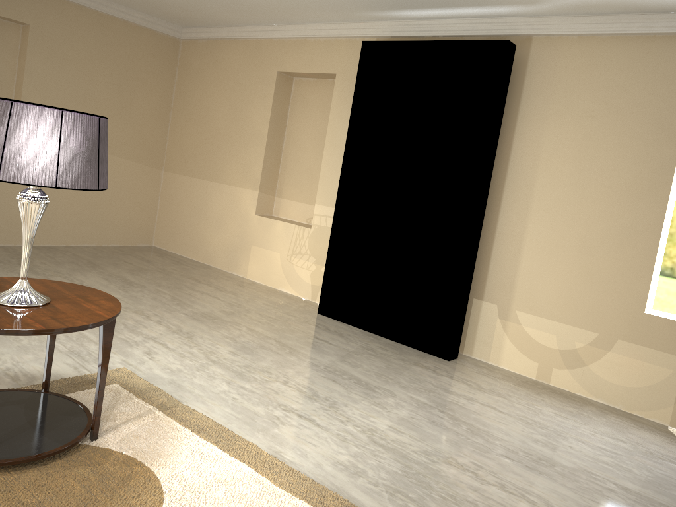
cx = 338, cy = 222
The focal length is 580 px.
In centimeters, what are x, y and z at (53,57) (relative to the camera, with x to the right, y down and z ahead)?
(-255, -147, 524)

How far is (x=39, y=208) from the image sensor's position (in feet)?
6.59

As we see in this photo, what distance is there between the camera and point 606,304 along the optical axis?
3.59 metres

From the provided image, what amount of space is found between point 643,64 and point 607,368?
72.8 inches

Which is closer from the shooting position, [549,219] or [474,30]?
[549,219]

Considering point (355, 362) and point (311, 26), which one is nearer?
point (355, 362)

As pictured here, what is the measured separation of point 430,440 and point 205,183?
13.0ft

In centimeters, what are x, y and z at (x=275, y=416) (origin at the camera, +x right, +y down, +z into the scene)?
(-28, 88, 264)

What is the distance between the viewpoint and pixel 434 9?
13.5 ft

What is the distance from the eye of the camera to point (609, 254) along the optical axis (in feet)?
11.8

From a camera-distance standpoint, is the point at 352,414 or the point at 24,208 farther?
the point at 352,414

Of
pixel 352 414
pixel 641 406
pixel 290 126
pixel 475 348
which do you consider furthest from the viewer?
pixel 290 126

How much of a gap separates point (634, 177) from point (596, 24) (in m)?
0.99

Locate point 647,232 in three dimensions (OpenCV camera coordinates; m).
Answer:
(1.84, 0.06, 3.47)

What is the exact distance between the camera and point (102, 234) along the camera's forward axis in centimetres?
593

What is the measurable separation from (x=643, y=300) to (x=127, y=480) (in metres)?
2.97

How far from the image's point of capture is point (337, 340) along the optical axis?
398cm

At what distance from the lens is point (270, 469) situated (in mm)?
2152

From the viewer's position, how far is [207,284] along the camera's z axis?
4.99 m

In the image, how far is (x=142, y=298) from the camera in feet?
13.9

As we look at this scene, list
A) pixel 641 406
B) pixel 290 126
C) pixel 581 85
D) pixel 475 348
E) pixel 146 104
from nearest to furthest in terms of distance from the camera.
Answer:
pixel 641 406
pixel 581 85
pixel 475 348
pixel 290 126
pixel 146 104

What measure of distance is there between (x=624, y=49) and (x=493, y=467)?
2600 millimetres

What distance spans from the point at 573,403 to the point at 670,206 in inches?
51.6
